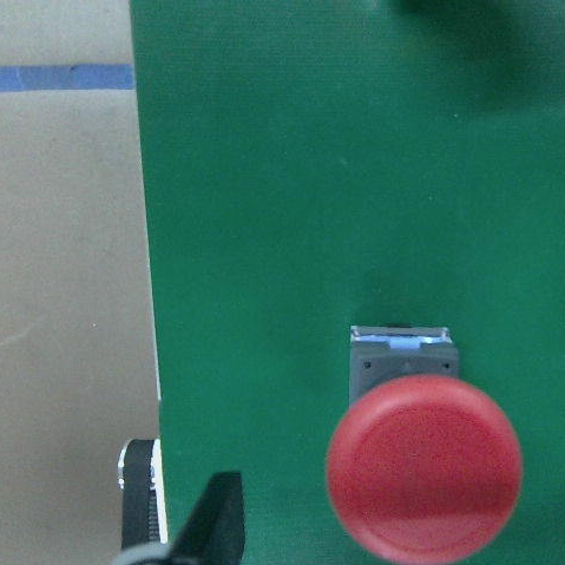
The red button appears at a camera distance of 138 millimeters.
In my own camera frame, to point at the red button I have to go up.
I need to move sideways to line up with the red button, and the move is 3 millimeters right.
